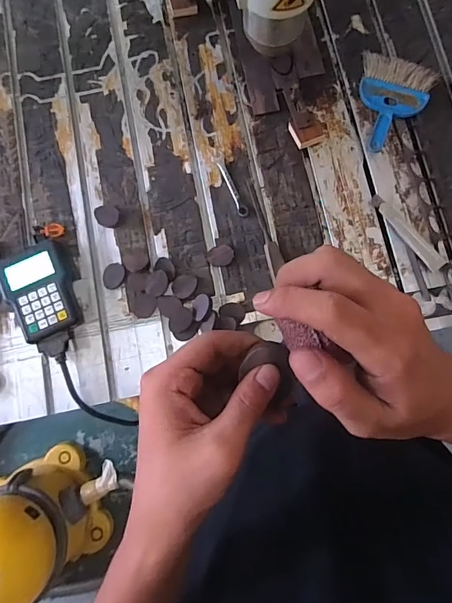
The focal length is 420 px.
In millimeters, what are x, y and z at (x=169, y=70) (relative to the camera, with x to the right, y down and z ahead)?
(-106, -440, 740)

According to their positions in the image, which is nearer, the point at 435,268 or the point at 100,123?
the point at 435,268

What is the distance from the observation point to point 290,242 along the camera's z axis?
0.700 meters

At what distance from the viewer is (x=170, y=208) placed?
2.363ft

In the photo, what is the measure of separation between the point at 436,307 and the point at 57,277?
62.4 cm

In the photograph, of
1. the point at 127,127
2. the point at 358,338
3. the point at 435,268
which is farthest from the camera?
the point at 127,127

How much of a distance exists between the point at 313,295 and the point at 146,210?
572 millimetres

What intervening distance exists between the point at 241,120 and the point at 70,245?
1.238ft

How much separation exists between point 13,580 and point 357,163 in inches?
47.25

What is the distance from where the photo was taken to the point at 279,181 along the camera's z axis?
2.331ft

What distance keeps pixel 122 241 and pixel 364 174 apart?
444 mm

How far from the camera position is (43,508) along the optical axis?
1176 mm

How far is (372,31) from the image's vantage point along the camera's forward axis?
0.720 meters

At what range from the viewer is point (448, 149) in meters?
0.689

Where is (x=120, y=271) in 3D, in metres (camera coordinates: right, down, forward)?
(-0.175, -0.058, 0.706)

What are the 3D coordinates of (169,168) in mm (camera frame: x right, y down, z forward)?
(-101, -246, 728)

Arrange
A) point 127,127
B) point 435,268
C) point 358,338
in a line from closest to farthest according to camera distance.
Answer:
point 358,338, point 435,268, point 127,127

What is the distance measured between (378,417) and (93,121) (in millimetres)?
729

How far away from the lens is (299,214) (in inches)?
27.83

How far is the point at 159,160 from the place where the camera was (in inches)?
28.73

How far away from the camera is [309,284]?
223mm

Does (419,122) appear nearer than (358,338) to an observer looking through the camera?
No

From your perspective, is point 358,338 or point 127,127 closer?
point 358,338
